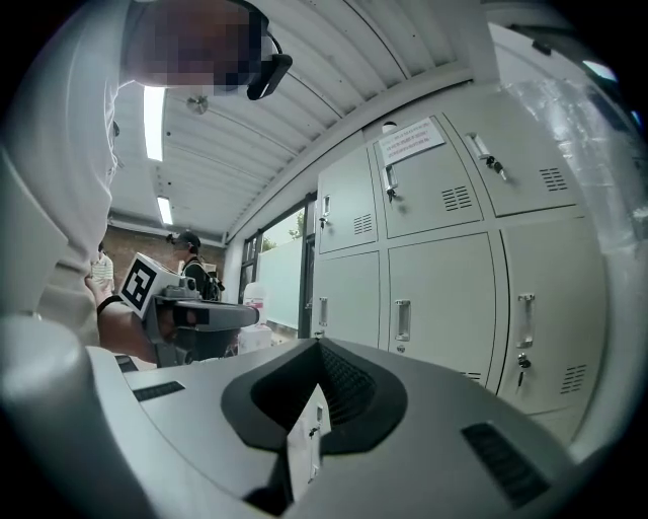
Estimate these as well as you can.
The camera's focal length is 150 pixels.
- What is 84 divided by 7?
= It is 12.
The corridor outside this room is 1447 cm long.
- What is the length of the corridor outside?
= 1447 cm
- What is the depth separation between the paper notice at (410,140) and pixel (286,271), the farther of the two in metres? Digits only.
= 1.94
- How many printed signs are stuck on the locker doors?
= There is one printed sign on the locker doors.
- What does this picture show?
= It is a wide-angle view from a gripper, showing pale grey metal lockers on the right and a person in a white top on the left.
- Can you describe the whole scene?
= A fisheye camera looks over a grey device in an indoor room with a white ribbed ceiling and bright strip lights. A person wearing a white top and headgear leans in from the left, near a cube with a black and white marker, and someone else is in the background. Pale grey lockers with handles and keys fill the right side, next to some clear plastic wrapping.
